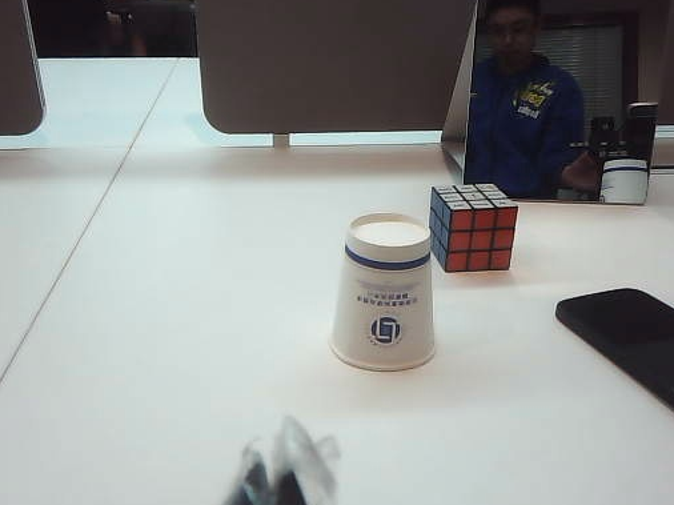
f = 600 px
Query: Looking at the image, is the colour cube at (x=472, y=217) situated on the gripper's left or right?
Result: right
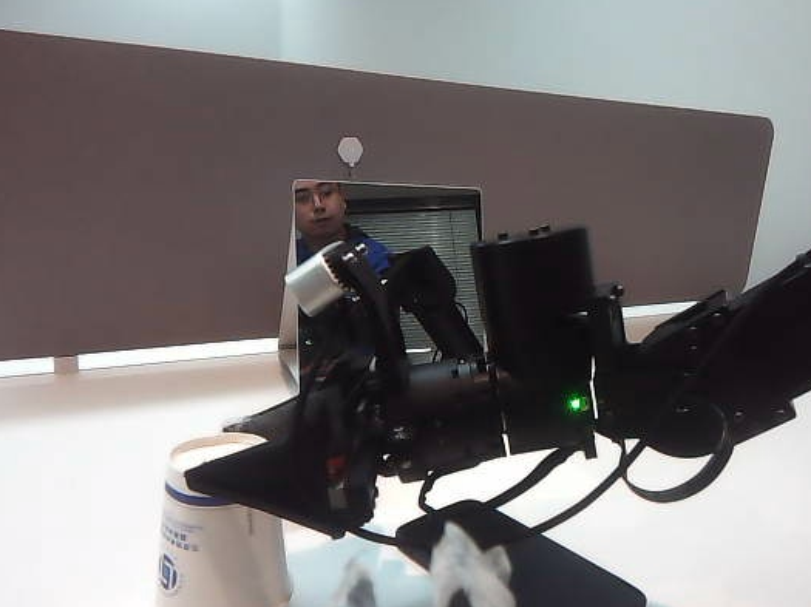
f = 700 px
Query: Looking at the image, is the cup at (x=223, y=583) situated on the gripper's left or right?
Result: left
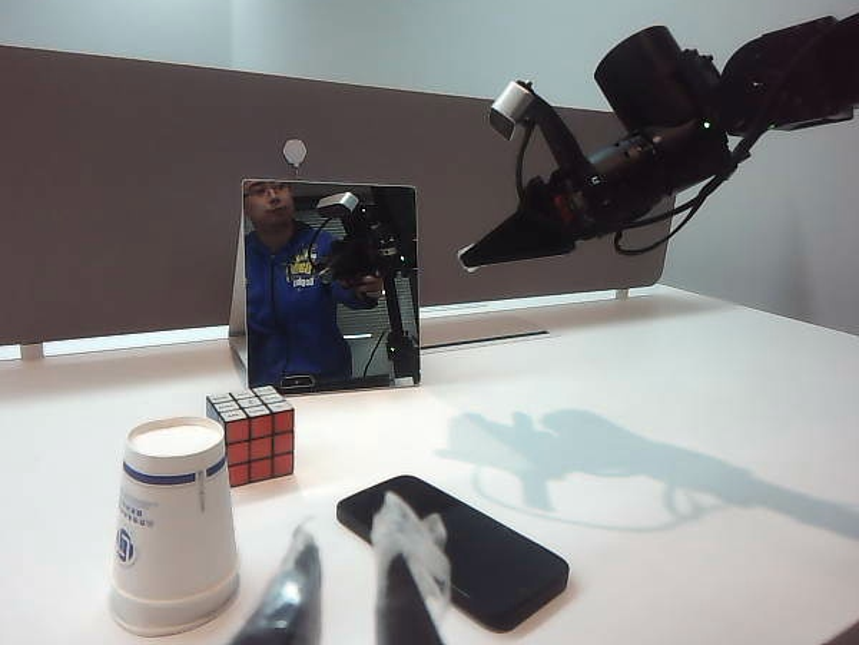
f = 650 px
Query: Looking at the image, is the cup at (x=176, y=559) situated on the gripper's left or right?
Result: left
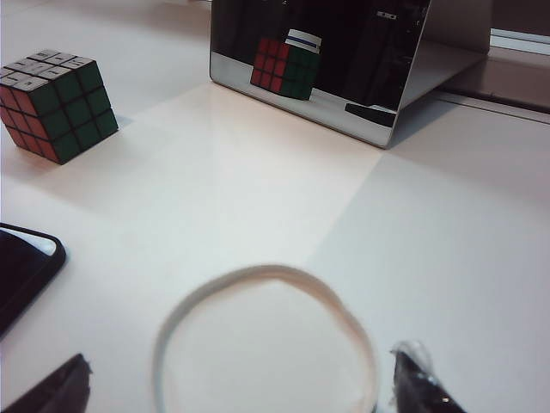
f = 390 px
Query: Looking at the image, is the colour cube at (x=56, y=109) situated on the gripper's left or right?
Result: left
